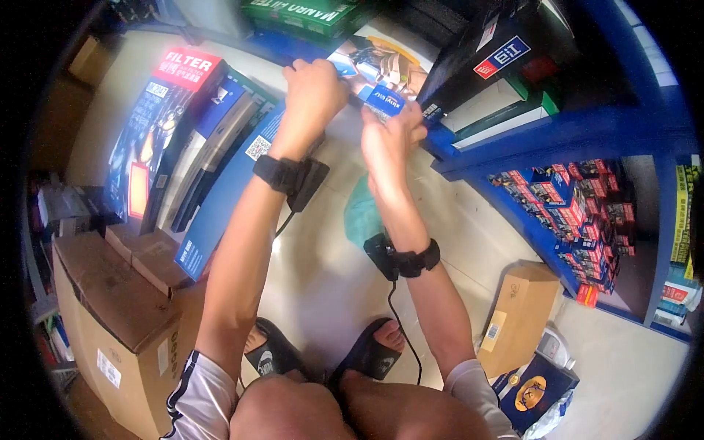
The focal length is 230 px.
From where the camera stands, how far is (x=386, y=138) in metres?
0.236

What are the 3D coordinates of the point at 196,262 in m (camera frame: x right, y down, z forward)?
(-0.273, 0.054, 0.290)

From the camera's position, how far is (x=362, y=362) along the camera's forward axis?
0.490 metres

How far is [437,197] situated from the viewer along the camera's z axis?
543 mm

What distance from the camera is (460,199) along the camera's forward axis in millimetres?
560

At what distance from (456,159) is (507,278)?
38.6 cm

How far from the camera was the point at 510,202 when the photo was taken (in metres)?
0.491

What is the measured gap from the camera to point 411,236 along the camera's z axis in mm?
257

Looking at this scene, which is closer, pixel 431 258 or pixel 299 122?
pixel 299 122

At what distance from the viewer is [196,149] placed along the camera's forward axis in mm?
226

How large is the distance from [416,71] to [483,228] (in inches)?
17.49

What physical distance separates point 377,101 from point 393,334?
515 mm

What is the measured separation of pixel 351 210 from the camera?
1.547 feet

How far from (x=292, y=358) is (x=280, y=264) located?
9.44 inches

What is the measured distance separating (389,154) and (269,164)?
5.23 inches

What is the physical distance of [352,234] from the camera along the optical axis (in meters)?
0.491

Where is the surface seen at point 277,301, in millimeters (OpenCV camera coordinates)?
(-212, 178, 503)

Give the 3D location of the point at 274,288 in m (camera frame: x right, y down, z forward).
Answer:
(-0.216, 0.142, 0.501)

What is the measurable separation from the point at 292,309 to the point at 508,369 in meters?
0.744
